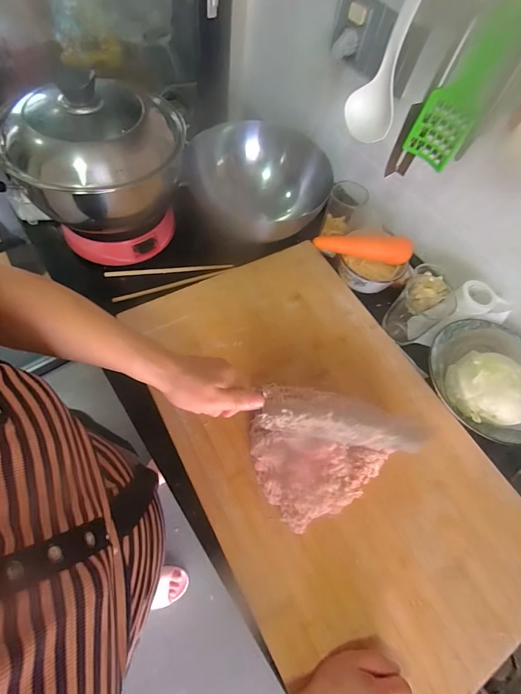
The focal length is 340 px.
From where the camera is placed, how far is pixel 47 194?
439 millimetres

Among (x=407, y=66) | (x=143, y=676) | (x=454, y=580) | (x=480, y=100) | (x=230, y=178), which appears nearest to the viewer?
(x=480, y=100)

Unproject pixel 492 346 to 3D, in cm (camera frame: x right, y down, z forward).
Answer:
(36.7, -0.2, 54.4)

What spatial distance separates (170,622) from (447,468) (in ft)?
3.13

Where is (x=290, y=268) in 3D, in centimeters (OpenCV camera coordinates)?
(5.6, -14.9, 63.5)

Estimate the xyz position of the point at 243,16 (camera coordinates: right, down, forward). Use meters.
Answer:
(-0.037, -0.719, 0.713)

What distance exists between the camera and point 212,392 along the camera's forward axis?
0.34m

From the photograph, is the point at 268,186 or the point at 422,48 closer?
the point at 422,48

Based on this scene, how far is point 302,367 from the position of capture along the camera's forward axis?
1.805 feet

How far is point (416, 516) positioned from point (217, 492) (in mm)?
270

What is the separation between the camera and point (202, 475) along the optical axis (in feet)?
1.56

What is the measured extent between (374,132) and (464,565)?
59.6 centimetres

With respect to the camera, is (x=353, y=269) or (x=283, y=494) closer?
(x=283, y=494)

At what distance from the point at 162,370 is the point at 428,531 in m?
0.41

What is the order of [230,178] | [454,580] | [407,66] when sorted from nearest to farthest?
[454,580] < [407,66] < [230,178]

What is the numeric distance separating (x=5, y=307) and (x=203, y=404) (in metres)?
0.20

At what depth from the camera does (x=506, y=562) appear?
45.0cm

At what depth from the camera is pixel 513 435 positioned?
499 millimetres

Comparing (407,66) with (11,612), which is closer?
(11,612)

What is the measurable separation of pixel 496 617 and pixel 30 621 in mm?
513

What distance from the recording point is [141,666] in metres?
0.94

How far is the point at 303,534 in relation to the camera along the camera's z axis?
453mm

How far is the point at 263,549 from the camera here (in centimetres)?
44.4
